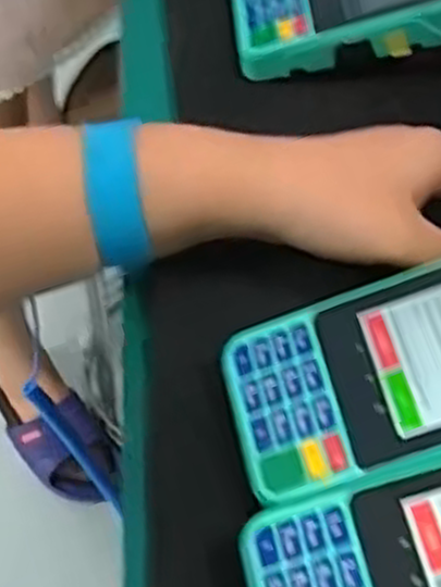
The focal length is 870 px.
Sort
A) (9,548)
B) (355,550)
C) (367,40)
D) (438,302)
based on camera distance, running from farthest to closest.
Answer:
(9,548)
(367,40)
(438,302)
(355,550)

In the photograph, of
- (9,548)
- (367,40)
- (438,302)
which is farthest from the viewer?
(9,548)

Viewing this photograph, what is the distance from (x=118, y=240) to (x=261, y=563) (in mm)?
146

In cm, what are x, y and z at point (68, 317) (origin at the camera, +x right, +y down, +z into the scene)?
(-23.8, 3.8, 135.7)

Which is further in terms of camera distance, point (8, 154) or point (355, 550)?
point (8, 154)

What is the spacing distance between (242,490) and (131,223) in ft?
0.389

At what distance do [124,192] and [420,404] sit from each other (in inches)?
5.76

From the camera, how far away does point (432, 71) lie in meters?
0.466

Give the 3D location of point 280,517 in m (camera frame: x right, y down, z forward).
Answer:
(0.021, 0.078, 0.303)

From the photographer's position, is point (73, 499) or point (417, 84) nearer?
point (417, 84)

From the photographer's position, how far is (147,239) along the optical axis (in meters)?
0.368

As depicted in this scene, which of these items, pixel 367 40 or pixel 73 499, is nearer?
pixel 367 40

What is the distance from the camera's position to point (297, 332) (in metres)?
0.345

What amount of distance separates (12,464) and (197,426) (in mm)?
864

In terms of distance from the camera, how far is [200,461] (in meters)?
0.348

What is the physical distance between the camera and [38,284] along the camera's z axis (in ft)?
1.220

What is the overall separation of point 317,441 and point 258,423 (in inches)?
0.97

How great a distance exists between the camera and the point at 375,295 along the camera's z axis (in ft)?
1.124

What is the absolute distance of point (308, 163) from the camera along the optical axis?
0.356 metres

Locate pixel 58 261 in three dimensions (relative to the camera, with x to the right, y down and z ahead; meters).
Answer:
(-0.069, -0.014, 0.369)

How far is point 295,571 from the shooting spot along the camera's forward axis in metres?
0.294

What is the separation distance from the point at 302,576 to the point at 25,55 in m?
0.611

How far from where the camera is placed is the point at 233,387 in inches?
13.55
